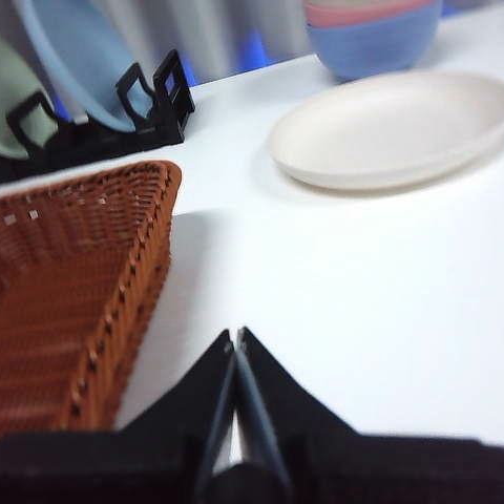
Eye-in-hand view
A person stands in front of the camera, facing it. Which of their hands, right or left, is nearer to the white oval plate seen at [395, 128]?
Left.

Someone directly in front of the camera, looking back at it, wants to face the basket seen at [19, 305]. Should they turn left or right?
Right.

